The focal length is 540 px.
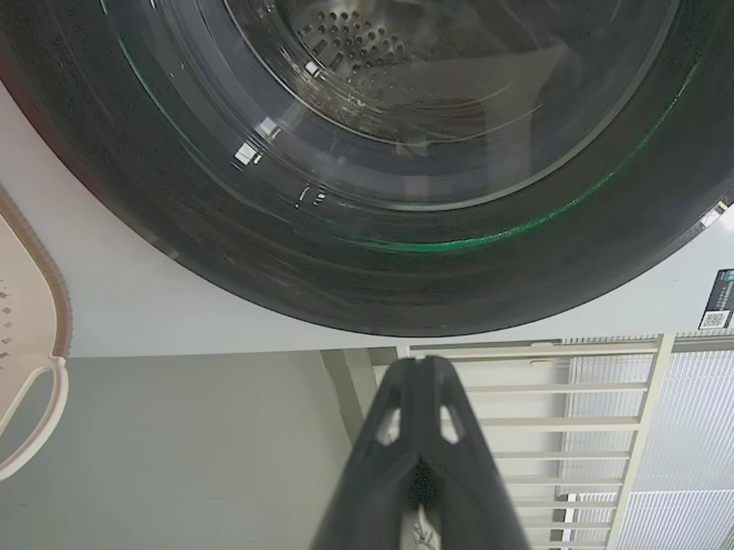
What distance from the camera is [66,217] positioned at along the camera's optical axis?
0.422 metres

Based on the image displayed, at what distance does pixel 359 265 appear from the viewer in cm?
41.0

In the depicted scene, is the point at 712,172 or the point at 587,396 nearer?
the point at 712,172

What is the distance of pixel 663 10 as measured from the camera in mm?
295

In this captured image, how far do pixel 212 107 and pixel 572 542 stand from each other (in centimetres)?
228.2

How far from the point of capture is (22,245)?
0.423m

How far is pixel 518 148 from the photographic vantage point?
0.370 metres

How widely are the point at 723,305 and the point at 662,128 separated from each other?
0.147 m

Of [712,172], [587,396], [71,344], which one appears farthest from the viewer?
[587,396]

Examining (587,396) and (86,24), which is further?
(587,396)

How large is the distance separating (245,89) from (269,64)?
0.075 feet

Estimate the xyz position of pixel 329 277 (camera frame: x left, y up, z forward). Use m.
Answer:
(0.027, -0.003, 0.408)

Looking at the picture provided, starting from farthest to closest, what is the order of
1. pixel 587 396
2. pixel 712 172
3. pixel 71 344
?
pixel 587 396
pixel 71 344
pixel 712 172

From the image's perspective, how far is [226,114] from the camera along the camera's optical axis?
1.246 feet

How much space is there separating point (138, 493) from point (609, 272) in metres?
0.736

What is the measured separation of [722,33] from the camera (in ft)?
0.910

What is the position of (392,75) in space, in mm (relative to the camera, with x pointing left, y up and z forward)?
(-18, 134, 377)

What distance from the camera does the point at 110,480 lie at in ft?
2.400

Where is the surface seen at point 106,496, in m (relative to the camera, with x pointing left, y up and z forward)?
(0.346, -0.297, 0.727)

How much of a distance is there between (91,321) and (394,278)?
26.1cm

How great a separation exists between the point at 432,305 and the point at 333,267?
79mm

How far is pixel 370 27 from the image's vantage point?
1.204 ft

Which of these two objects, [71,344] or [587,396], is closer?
[71,344]
